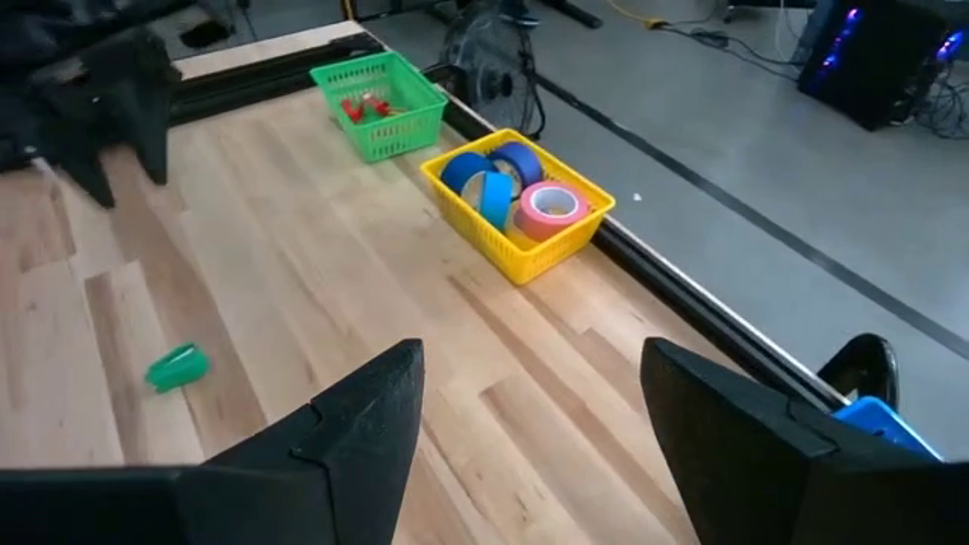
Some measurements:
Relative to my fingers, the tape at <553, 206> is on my right.
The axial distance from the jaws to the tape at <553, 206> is thirty-five centimetres.
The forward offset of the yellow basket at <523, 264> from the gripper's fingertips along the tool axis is twenty-nine centimetres.
